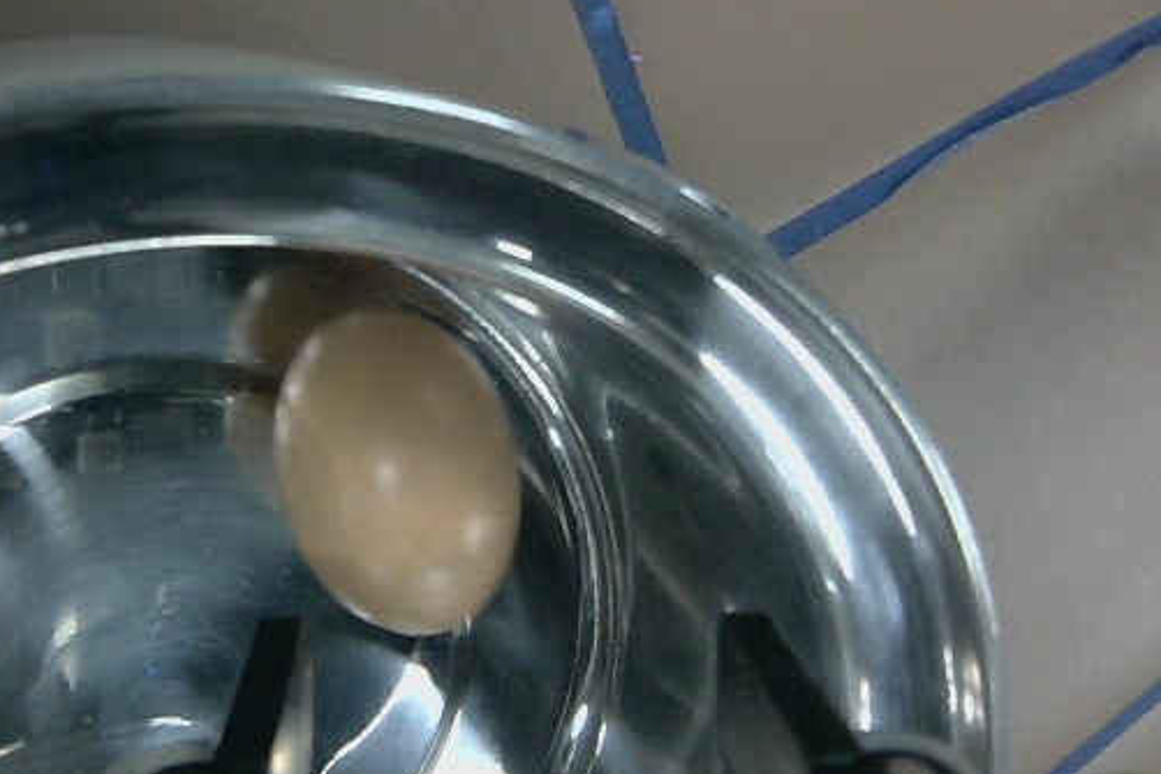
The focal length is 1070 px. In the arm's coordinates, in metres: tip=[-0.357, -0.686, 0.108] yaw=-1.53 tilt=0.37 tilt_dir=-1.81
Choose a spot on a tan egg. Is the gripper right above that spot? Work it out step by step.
Tan egg: pixel (398, 463)
Going straight down, the gripper lands at: (452, 606)
Gap right in the picture ~ -0.007 m
Gap up in the picture ~ 0.024 m
Picture right, in the arm's axes = (cos(yaw), sin(yaw)) = (cos(-1.53), sin(-1.53)) = (0.041, -0.999)
Picture up, in the arm's axes = (-sin(yaw), cos(yaw)) = (0.999, 0.041)
Move = gap right * picture right + gap up * picture up = -0.007 * (0.041, -0.999) + 0.024 * (0.999, 0.041) = (0.024, 0.008) m
Goal = tip + move = (-0.357, -0.686) + (0.024, 0.008) = (-0.333, -0.678) m
Distance to move = sqrt(0.024**2 + 0.008**2) = 0.025 m
Lined up (within 0.02 m)? 0.025 >= 0.02, so no
